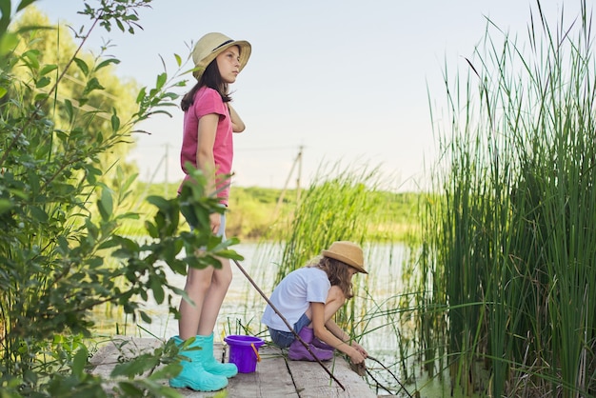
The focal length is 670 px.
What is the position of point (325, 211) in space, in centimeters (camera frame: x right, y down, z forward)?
(19, 9, 473)

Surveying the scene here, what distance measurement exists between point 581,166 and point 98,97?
48.4 ft

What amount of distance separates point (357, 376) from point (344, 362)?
26cm

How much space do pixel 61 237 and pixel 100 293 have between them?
0.69ft

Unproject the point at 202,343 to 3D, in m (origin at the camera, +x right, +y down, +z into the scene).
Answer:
(-0.35, 0.53, 2.48)

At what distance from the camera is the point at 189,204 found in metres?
1.03

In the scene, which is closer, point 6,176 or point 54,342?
point 6,176

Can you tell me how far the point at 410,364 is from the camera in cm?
421

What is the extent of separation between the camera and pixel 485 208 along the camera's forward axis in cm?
308

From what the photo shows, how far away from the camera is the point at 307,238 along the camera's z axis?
460cm

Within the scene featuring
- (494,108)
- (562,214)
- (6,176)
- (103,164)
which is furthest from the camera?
(103,164)

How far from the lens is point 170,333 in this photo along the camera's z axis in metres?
5.59

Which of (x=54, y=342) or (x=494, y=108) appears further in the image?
(x=494, y=108)

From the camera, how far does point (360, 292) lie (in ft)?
18.2

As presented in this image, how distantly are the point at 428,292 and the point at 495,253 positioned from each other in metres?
1.40

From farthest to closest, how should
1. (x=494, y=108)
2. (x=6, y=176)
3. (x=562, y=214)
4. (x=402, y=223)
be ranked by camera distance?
(x=402, y=223)
(x=494, y=108)
(x=562, y=214)
(x=6, y=176)

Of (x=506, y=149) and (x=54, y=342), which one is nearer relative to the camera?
(x=54, y=342)

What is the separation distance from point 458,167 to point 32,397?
2471mm

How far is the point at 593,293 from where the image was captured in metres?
2.32

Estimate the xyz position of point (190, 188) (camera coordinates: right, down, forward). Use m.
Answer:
(-0.17, -0.02, 1.05)

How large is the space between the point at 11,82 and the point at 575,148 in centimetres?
188

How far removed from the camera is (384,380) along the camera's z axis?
407cm

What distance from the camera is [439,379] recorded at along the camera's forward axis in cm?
345
